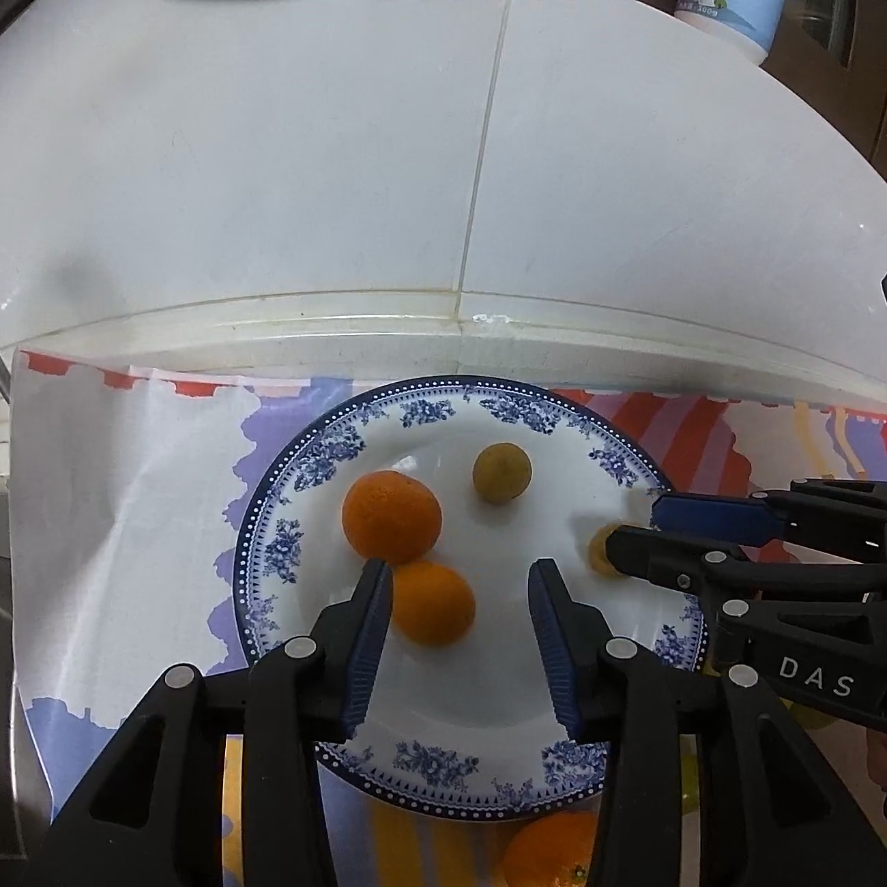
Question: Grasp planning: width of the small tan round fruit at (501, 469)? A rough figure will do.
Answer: 3 cm

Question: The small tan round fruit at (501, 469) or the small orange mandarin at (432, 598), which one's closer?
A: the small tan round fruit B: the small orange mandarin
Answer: B: the small orange mandarin

